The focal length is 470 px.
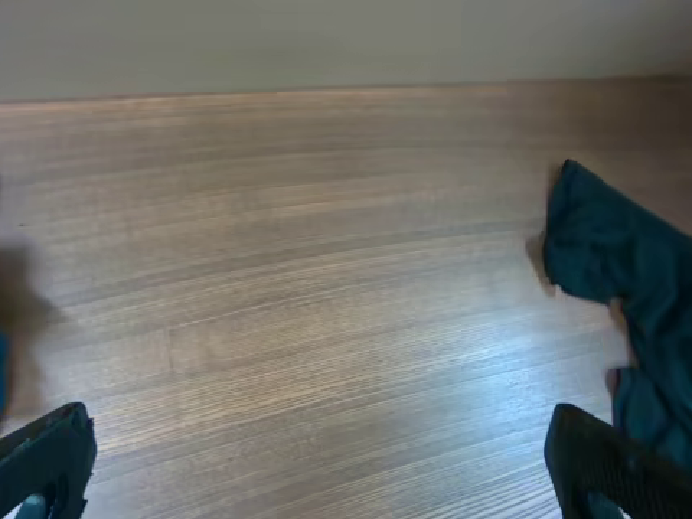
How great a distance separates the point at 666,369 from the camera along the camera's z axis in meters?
0.580

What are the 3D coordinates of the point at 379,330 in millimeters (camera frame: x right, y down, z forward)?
(36, 78, 511)

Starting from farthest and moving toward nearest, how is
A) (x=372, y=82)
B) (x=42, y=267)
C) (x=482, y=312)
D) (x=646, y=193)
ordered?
(x=646, y=193) > (x=372, y=82) > (x=482, y=312) > (x=42, y=267)

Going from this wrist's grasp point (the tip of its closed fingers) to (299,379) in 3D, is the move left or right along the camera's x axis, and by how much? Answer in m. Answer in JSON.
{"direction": "left", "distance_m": 0.042}

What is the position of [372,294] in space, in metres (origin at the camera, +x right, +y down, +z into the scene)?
(0.029, 0.039, 0.525)

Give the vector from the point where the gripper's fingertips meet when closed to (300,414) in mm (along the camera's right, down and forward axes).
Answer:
(-39, 118, 360)

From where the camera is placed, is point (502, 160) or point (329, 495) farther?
point (502, 160)

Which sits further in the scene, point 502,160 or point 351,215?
point 502,160

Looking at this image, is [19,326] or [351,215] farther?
[351,215]

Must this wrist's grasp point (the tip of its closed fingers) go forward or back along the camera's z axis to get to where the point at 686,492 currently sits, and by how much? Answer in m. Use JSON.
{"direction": "back", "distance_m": 0.032}

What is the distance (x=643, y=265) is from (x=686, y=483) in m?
0.623

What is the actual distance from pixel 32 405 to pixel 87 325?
81 millimetres

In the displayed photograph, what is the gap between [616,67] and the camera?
781 millimetres

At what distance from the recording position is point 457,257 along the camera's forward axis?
576 mm

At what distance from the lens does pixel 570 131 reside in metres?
0.721

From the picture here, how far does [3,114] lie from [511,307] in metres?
0.611

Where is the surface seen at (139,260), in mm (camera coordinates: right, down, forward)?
(-210, 1, 465)

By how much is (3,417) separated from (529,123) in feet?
2.398

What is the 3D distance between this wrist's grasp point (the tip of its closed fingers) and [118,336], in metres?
0.400

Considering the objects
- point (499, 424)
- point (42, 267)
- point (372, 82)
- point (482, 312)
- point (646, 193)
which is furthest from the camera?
point (646, 193)

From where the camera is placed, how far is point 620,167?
2.372 ft

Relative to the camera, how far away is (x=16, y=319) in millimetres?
413

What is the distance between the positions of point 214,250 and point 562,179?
0.481 meters

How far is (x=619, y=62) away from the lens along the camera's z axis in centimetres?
76.7

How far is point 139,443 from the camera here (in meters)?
0.405

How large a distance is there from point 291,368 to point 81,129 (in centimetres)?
34.8

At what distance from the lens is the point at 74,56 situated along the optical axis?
0.456 meters
